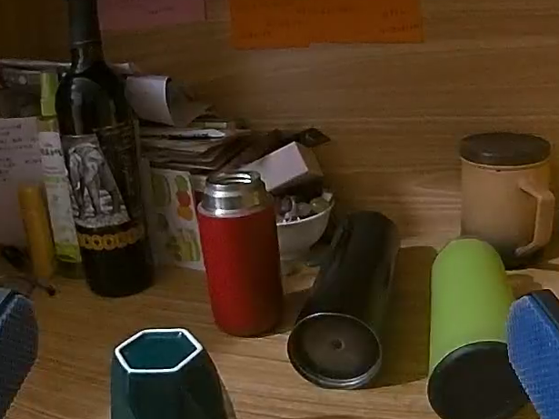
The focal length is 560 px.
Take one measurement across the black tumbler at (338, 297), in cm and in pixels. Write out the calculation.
Real span ≈ 5.6 cm
Opposite edges: (310, 294), (388, 305)
Span in pixels = sqrt((388 - 310)^2 + (305 - 294)^2) = 79 px
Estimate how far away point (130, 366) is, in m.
0.267
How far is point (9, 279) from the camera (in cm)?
55.7
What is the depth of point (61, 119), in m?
0.492
